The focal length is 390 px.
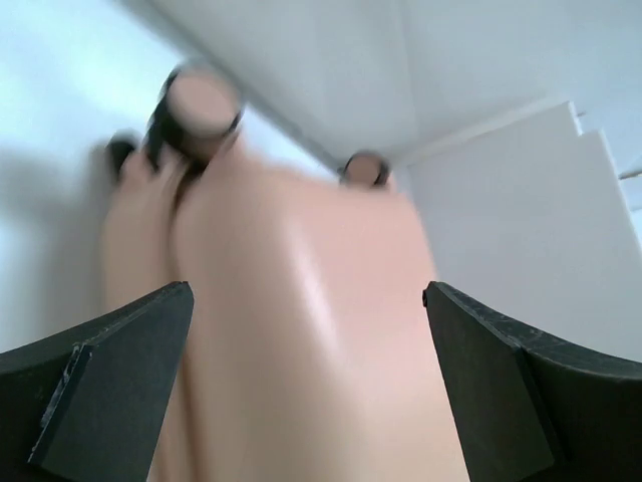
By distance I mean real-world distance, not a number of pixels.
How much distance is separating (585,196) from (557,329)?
0.275m

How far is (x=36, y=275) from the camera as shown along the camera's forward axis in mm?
289

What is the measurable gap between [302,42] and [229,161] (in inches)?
15.94

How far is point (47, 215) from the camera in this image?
1.003 feet

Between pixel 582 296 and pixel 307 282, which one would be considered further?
pixel 582 296

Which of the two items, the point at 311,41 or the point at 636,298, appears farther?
the point at 636,298

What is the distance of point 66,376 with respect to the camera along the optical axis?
0.253 ft

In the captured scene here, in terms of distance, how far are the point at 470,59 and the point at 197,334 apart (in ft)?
2.211

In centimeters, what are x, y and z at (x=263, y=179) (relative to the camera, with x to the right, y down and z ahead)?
(-3.8, -4.7, 25.7)

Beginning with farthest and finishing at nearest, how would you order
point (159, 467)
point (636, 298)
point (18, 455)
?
point (636, 298) → point (159, 467) → point (18, 455)

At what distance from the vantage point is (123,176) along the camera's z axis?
1.097 feet

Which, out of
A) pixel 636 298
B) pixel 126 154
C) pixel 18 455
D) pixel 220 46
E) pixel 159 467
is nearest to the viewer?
pixel 18 455

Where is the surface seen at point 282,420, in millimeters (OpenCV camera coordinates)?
(-22, 96, 217)

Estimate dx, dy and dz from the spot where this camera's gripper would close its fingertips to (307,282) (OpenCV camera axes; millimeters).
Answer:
(-3, 5, 101)

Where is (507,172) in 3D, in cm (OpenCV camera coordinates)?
(41.5, -17.2, 85.2)

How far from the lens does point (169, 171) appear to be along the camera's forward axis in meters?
0.273

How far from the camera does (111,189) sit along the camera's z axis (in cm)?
36.3

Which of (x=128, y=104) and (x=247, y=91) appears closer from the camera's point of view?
(x=128, y=104)

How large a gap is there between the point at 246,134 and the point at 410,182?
49.4 cm

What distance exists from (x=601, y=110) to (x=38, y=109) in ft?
3.482

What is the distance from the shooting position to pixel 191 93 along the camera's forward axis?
0.847ft

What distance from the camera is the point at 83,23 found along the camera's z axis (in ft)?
1.238

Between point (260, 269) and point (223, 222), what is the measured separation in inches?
1.55

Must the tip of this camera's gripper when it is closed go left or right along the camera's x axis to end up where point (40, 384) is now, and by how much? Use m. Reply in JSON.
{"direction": "left", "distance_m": 0.045}

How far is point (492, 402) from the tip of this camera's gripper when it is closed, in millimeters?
77

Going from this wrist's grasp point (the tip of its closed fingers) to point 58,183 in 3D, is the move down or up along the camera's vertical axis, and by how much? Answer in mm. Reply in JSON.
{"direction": "up", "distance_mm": 72}

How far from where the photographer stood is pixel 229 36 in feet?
1.792
